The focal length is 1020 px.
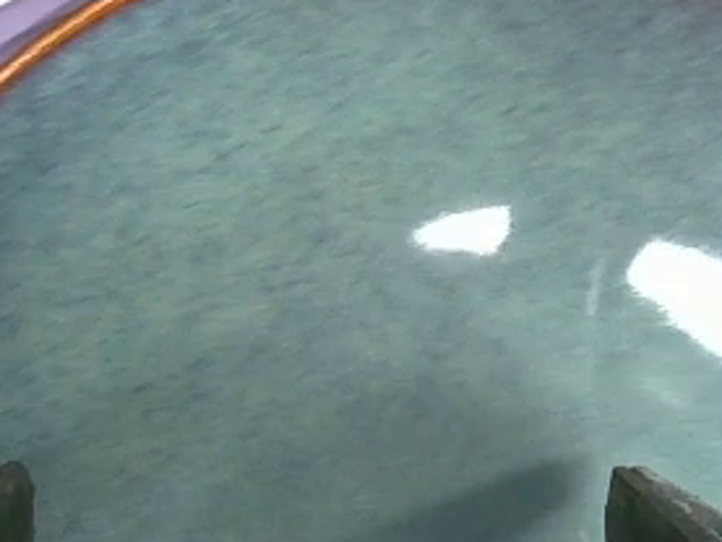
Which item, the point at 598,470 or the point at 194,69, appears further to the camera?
the point at 598,470

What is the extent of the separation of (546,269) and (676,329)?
0.023 m

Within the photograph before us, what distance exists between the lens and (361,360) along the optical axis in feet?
0.500

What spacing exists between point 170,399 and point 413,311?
3.8 centimetres

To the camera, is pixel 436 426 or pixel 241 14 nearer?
pixel 241 14

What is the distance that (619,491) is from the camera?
0.139 meters

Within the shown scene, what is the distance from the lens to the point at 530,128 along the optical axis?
0.471ft

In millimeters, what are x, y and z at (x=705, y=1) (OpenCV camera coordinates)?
(46, -36, 136)

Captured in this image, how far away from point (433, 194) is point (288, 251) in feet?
0.073

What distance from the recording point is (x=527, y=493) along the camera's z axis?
16.0 centimetres

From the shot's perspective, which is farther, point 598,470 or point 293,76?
point 598,470

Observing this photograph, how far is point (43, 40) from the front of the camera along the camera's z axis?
13.2 centimetres

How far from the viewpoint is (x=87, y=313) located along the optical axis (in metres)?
0.142

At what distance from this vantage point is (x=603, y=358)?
0.509 ft

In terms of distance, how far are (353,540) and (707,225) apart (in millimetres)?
72

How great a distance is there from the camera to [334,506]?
0.156 m

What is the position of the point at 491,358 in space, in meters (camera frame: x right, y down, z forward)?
(0.020, 0.013, 0.154)

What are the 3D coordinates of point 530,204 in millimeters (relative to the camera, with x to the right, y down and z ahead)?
(24, -9, 147)

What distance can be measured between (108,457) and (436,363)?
0.050 meters

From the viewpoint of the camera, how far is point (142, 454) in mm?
149

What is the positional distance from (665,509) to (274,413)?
0.059 meters
